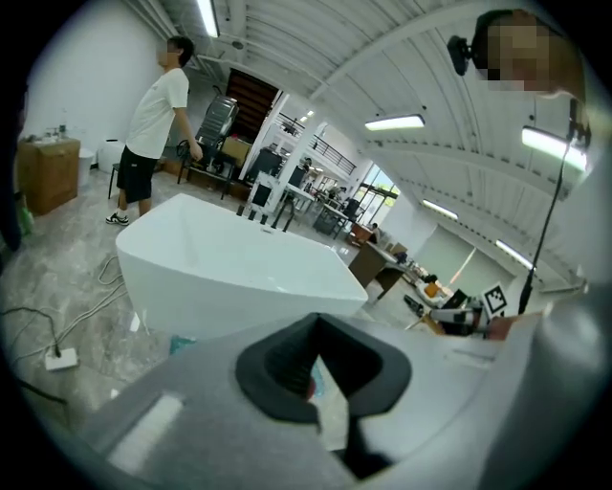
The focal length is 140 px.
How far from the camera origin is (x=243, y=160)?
316.0cm

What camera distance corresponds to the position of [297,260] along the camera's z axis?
162.1 cm

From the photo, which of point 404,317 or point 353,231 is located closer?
point 404,317

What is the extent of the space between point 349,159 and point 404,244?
601.3 cm

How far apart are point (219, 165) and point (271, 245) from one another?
3.538m

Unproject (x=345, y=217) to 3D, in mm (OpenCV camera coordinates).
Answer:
(1126, -877, 4737)

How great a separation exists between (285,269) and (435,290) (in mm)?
6319

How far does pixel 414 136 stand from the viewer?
2.352 metres

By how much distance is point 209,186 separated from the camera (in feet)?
10.172

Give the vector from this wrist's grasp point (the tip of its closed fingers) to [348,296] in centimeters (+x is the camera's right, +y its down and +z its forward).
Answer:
(27.4, 35.5, 95.6)

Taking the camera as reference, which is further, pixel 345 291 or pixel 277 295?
pixel 345 291

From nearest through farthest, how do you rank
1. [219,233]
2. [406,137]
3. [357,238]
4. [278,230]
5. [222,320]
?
1. [222,320]
2. [219,233]
3. [278,230]
4. [406,137]
5. [357,238]

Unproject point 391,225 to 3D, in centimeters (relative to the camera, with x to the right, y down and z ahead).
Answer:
(435.2, -101.0, 730.9)

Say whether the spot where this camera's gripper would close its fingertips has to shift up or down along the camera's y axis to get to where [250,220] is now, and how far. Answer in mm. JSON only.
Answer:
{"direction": "up", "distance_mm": 274}

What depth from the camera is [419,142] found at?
7.948 ft

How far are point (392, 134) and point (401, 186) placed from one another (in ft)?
9.875

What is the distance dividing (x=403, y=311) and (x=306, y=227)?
358.5 centimetres

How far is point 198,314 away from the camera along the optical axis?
650 millimetres

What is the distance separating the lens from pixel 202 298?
0.610 metres

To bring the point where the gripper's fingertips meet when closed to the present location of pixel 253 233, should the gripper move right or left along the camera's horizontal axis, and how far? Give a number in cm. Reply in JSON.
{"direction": "left", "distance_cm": 56.6}

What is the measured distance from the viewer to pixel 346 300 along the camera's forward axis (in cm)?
103.8

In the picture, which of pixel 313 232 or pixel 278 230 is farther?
pixel 313 232

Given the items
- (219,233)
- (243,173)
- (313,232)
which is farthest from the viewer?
(313,232)

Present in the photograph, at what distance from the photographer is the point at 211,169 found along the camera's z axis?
9.511ft

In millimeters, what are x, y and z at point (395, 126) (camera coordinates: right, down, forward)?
(1537, -2167, 2008)

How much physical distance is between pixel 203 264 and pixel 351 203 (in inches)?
227.21

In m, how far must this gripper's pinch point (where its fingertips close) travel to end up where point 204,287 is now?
0.731
